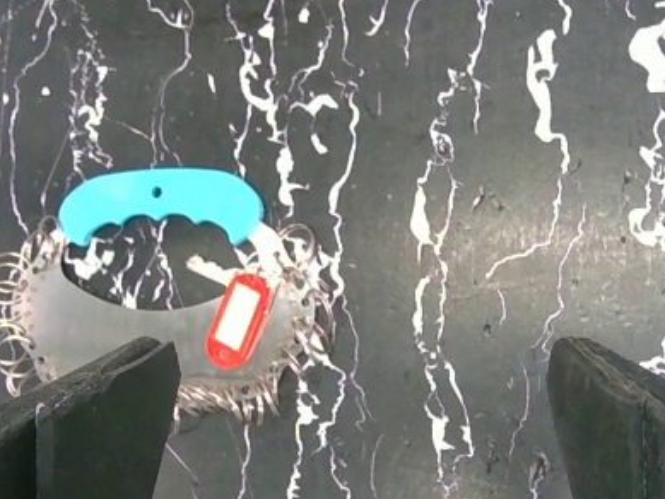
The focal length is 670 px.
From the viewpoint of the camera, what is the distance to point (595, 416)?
116 mm

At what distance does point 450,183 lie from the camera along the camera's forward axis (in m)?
0.32

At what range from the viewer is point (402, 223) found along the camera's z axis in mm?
321

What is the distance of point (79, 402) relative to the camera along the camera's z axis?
0.349ft

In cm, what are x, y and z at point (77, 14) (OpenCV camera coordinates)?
(-14.2, -13.1, 38.7)

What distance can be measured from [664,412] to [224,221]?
0.905 ft

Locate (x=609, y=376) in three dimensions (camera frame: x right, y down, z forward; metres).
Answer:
(0.047, 0.021, 0.110)

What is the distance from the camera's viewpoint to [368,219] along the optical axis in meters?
0.33

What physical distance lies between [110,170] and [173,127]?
4.3cm

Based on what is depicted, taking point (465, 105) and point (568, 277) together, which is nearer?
point (568, 277)

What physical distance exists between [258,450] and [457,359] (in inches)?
4.25

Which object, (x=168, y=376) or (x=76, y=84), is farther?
(x=76, y=84)

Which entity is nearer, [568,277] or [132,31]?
[568,277]

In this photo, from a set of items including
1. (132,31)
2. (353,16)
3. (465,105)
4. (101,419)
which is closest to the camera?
(101,419)

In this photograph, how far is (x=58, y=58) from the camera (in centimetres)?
38.8

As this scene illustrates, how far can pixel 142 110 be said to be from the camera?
0.37 m

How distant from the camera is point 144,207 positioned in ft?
1.18

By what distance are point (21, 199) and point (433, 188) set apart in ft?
0.76

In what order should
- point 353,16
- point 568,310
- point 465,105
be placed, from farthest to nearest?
point 353,16 > point 465,105 > point 568,310

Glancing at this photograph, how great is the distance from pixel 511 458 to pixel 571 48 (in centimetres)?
19.0

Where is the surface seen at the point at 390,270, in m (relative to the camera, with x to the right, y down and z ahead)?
(0.028, 0.010, 0.320)

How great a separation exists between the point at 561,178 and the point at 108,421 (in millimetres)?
245

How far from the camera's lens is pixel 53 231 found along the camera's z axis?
378 millimetres
